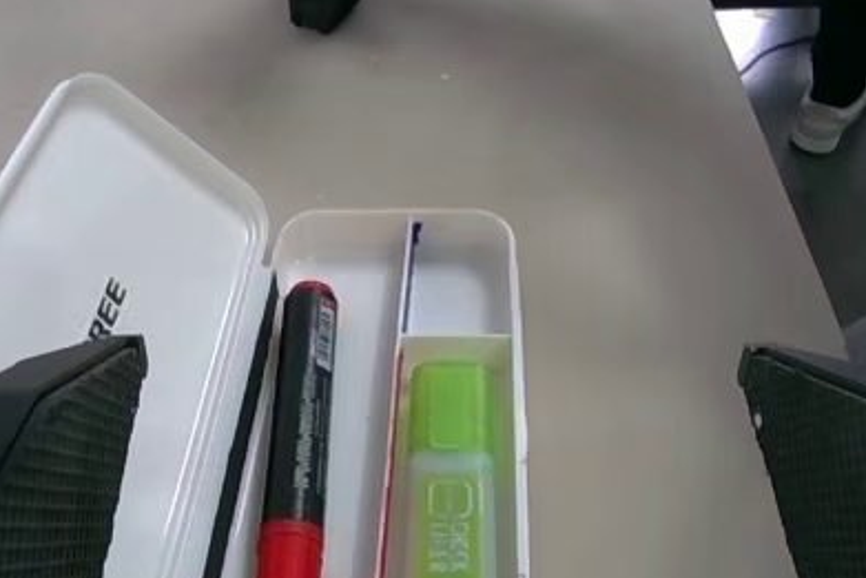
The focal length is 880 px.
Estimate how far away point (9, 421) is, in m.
0.07
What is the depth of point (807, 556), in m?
0.09
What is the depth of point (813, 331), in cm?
28.9
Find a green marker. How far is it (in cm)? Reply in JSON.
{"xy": [450, 576], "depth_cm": 22.9}
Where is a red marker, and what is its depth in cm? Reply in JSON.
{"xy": [293, 468], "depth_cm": 24.6}
